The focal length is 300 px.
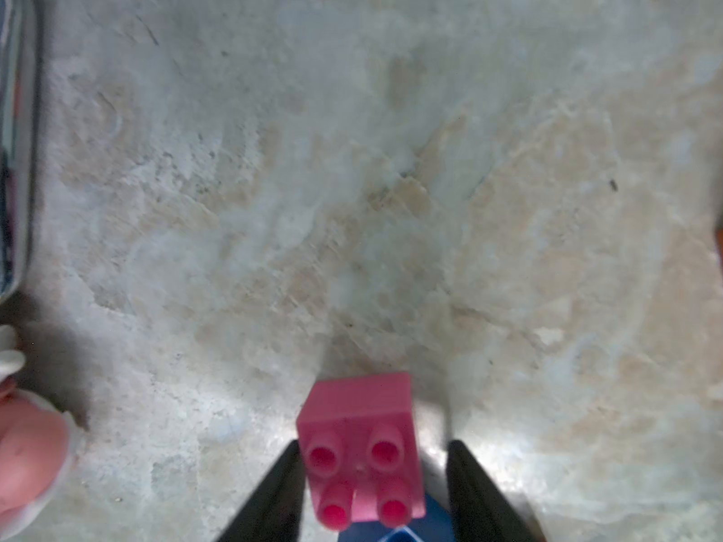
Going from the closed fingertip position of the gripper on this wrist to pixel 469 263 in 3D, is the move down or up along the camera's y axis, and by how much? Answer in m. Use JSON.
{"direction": "up", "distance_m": 0.054}

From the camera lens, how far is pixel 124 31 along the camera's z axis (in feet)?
0.295

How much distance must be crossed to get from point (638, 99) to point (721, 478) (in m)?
0.111

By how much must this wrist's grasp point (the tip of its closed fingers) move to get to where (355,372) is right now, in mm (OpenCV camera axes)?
(-7, -21, 4)

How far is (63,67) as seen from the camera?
94 millimetres

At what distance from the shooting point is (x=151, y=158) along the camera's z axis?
95mm

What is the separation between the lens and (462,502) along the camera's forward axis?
0.076m

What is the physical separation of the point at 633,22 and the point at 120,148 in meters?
0.144

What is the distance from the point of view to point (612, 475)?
0.093 m

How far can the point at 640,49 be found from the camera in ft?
0.241

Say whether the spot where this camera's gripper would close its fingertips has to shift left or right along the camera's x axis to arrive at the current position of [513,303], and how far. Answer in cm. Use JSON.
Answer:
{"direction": "right", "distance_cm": 4.1}

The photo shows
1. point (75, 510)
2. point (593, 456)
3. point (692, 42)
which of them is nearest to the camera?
point (692, 42)

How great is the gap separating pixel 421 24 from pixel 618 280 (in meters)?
0.085

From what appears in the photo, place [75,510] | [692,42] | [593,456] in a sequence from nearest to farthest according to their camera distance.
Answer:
[692,42], [593,456], [75,510]

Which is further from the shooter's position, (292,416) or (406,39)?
(292,416)

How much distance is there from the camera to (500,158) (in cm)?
8.2

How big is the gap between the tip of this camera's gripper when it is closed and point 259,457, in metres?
0.045

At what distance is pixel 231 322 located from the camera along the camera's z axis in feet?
0.333

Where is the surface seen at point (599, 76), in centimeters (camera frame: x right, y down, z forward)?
(6.1, -4.7, 7.6)

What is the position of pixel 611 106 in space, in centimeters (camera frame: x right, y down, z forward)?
(6.5, -4.0, 7.6)

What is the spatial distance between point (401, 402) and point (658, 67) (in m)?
0.103

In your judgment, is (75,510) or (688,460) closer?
(688,460)

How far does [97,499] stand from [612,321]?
0.634 ft

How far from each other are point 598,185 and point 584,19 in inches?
1.53

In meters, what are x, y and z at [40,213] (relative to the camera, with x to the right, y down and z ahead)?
(-0.103, -0.017, 0.103)

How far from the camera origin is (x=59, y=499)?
0.125 meters
